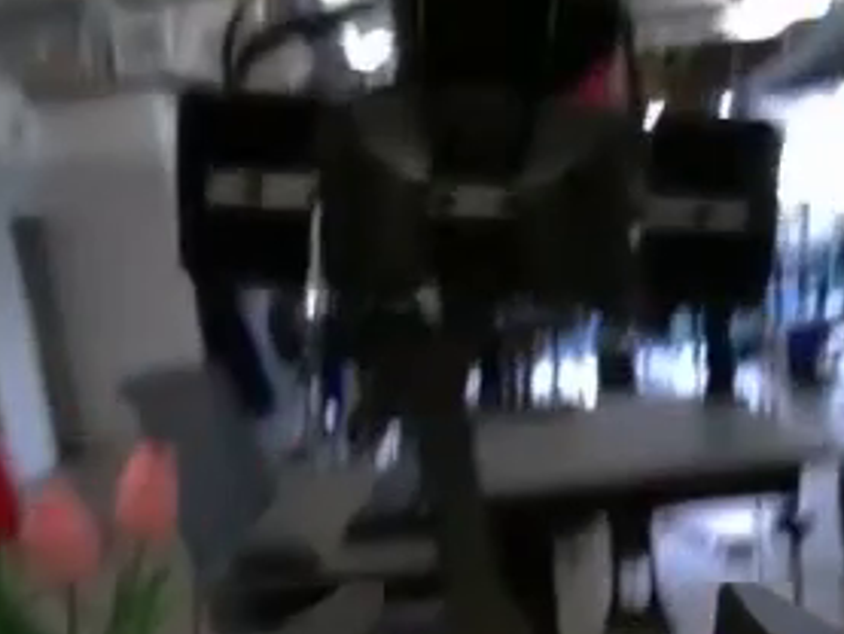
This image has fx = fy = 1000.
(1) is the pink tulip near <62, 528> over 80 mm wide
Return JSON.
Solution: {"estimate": false}
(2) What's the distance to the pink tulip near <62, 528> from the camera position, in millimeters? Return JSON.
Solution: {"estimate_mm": 459}
